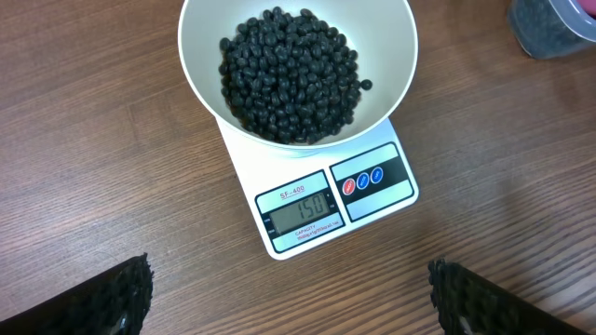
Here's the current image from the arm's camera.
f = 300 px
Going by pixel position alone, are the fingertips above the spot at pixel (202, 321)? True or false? True.
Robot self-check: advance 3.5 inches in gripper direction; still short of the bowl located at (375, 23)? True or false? True
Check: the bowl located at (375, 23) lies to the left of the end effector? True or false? False
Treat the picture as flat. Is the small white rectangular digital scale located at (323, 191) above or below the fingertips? In the picture, the small white rectangular digital scale located at (323, 191) is above the fingertips.
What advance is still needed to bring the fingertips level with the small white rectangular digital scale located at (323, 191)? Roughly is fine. 17 centimeters or so.
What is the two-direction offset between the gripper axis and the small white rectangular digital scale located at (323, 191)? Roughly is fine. Move 2 centimeters to the right and 7 centimeters down.
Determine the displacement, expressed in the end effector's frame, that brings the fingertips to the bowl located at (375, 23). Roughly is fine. The fingertips will meet the bowl located at (375, 23) after a gripper-frame move of 6 centimeters to the right, 7 centimeters up and 21 centimeters forward.
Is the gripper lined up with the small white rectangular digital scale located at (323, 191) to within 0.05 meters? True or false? False
